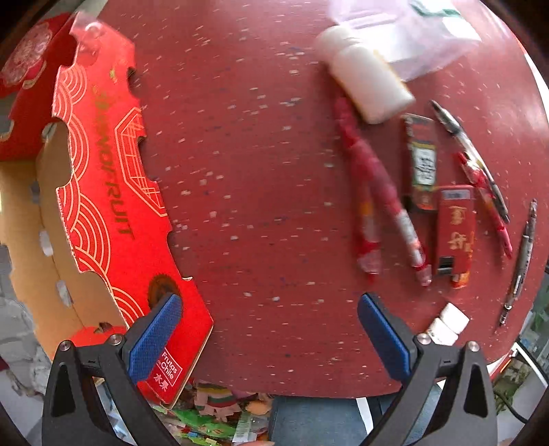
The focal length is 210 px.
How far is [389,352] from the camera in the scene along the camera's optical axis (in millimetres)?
69

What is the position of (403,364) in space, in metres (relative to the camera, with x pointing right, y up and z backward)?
(0.050, -0.049, -0.055)

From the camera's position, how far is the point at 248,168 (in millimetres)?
177

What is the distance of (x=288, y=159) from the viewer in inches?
6.67

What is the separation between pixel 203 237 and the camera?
20.2 cm

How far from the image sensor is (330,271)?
0.19m

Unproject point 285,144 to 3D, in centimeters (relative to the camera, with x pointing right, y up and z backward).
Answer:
(1.4, 7.5, -16.6)

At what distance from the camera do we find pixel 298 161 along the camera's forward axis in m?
0.17

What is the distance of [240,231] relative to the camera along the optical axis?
19.3 centimetres

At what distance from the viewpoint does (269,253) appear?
0.635ft

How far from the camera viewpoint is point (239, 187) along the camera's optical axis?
0.601ft

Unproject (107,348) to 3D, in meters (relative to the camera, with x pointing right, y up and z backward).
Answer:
(-0.064, -0.045, -0.056)
